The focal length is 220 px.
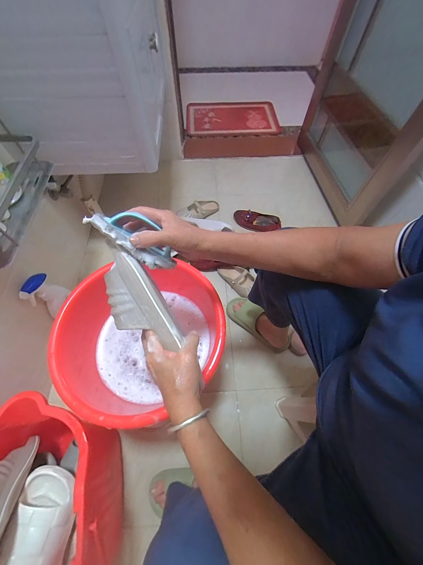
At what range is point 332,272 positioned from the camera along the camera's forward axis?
0.352 meters

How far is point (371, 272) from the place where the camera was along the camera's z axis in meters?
0.316

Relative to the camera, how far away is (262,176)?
3.989ft

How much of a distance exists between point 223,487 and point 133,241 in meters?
0.294

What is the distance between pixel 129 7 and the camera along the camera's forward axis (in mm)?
505

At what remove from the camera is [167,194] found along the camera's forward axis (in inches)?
43.66

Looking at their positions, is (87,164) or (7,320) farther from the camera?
(87,164)

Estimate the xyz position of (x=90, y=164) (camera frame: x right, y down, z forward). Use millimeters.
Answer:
(-352, -344, 646)

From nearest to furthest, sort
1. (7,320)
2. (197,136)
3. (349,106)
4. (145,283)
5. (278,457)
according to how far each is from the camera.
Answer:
1. (145,283)
2. (7,320)
3. (278,457)
4. (349,106)
5. (197,136)

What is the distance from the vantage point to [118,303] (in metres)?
0.302

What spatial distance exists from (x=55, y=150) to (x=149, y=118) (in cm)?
26.9

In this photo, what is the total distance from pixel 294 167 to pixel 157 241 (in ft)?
4.086

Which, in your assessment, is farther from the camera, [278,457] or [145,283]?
[278,457]

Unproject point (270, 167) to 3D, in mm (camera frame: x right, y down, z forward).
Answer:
(333, -644, 1244)

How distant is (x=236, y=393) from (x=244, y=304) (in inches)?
11.72

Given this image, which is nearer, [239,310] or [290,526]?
[290,526]

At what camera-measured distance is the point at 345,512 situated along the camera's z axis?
10.01 inches

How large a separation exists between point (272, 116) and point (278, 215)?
812mm

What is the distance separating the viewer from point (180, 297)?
2.135 feet

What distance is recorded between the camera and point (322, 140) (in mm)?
1152

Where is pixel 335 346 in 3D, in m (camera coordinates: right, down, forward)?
(0.221, 0.114, 0.395)

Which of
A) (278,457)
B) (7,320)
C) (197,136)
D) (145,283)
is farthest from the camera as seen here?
(197,136)

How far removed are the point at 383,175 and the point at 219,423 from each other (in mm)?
1002
